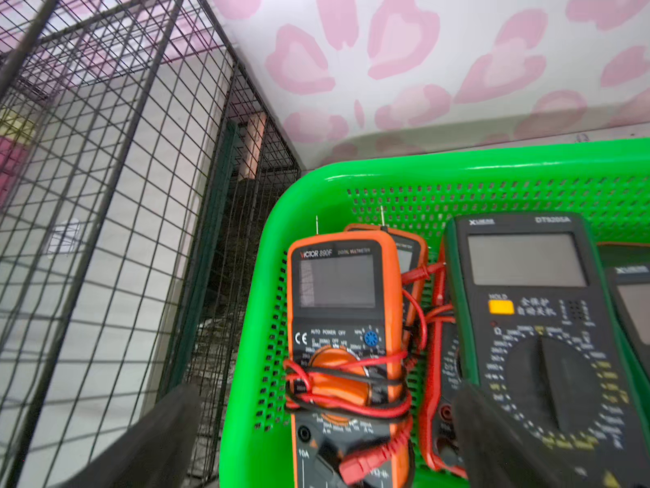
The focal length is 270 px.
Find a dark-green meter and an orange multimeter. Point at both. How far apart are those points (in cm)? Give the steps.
Dark-green meter: at (537, 327), depth ≈ 15.8 cm
Orange multimeter: at (347, 395), depth ≈ 16.6 cm
Gap in the image plane ≈ 11.7 cm
Depth gap = 16.6 - 15.8 = 0.8 cm
Straight-line distance = sqrt(gap in the image plane^2 + depth gap^2) = sqrt(11.7^2 + 0.8^2) = 11.7 cm
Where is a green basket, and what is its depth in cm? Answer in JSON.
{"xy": [640, 187], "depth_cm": 18.1}
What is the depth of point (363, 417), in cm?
16.1
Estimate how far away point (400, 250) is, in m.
0.241
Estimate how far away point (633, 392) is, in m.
0.141
